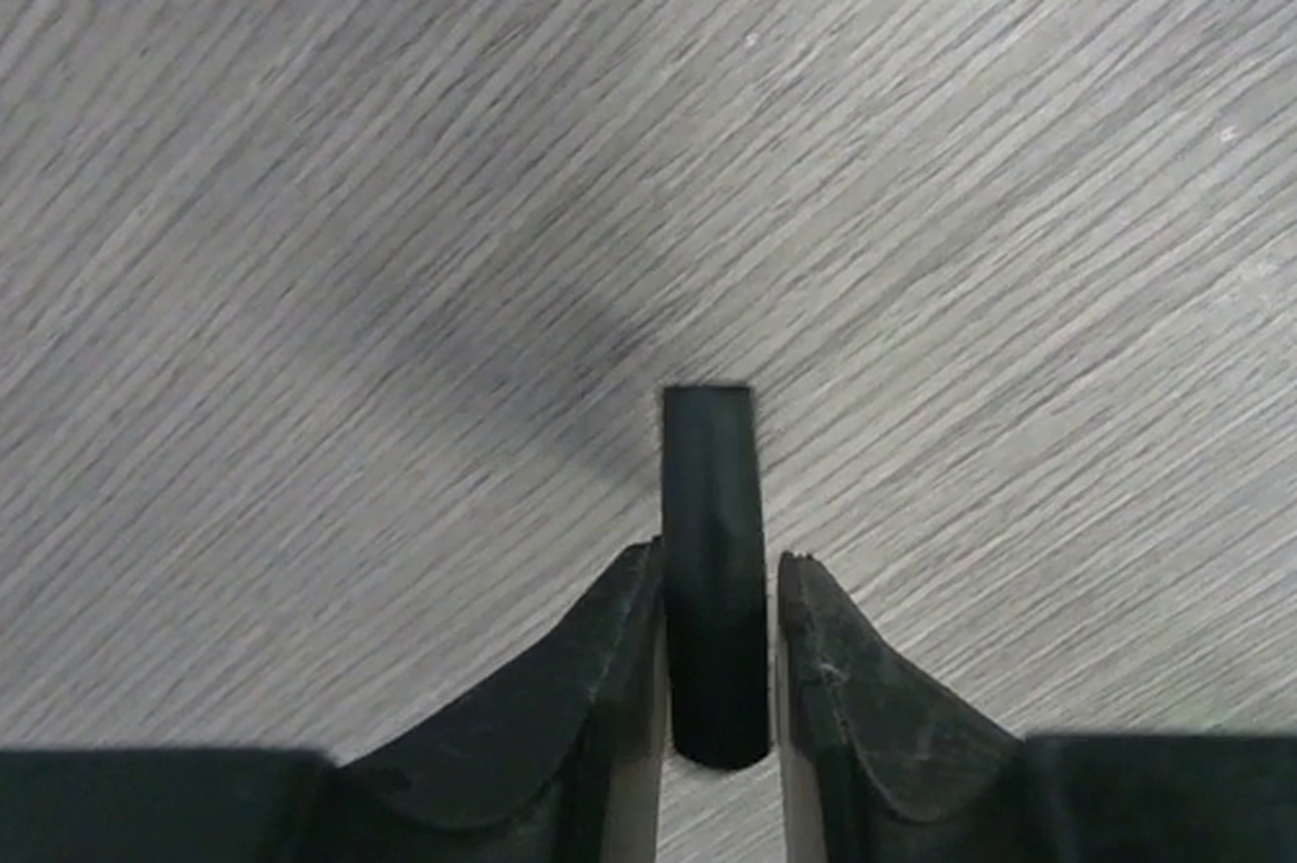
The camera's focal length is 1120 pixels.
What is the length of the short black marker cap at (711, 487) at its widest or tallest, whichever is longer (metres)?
0.04 m
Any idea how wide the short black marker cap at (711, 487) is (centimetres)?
1 cm
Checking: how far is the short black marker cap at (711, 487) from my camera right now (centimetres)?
12 cm
